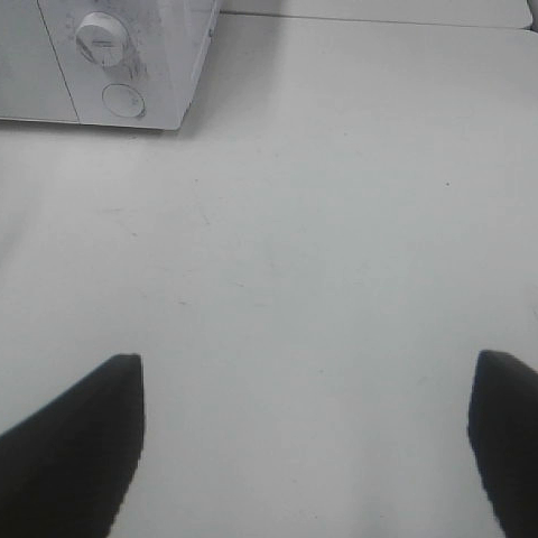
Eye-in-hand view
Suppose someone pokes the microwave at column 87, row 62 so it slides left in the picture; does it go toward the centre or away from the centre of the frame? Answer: away from the centre
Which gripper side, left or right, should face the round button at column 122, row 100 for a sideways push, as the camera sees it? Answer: left
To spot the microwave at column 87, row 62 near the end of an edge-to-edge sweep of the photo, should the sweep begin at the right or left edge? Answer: right
